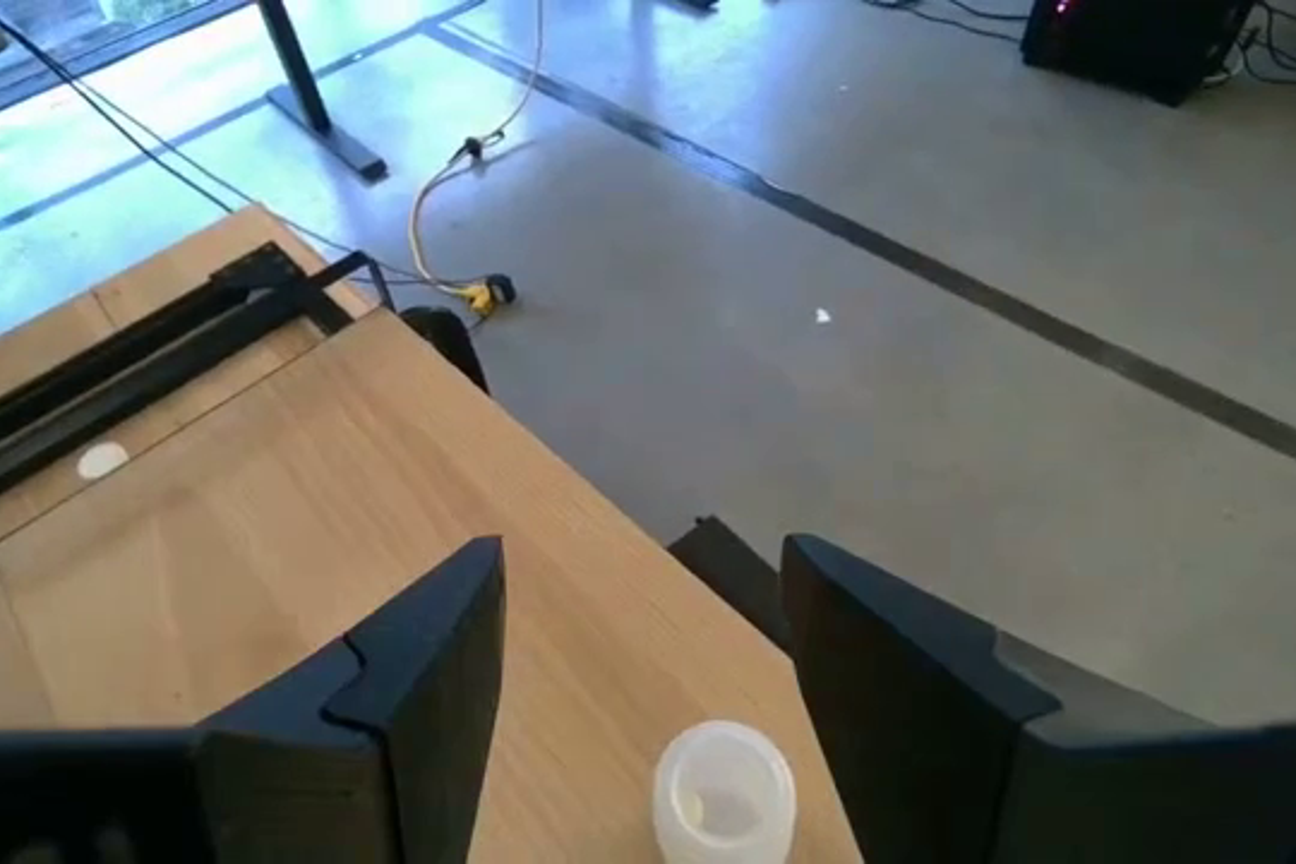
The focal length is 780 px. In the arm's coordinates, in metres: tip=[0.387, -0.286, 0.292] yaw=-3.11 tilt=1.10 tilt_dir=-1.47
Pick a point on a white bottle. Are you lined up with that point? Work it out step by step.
White bottle: at (728, 788)
Where the gripper would land, going straight down: (678, 777)
Gap right in the picture ≈ 0.011 m
Gap up in the picture ≈ -0.001 m
Picture right, in the arm's axes = (cos(yaw), sin(yaw)) = (cos(-3.11), sin(-3.11)) = (-1.000, -0.032)
Picture up, in the arm's axes = (-sin(yaw), cos(yaw)) = (0.032, -1.000)
Move = gap right × picture right + gap up × picture up = 0.011 × (-1.000, -0.032) + (-0.001) × (0.032, -1.000) = (-0.011, 0.001) m
Goal = tip + move = (0.387, -0.286) + (-0.011, 0.001) = (0.376, -0.285) m
Length of the move = √((-0.011)² + 0.001²) = 0.011 m
Lined up (within 0.02 m)? 0.011 < 0.02, so yes
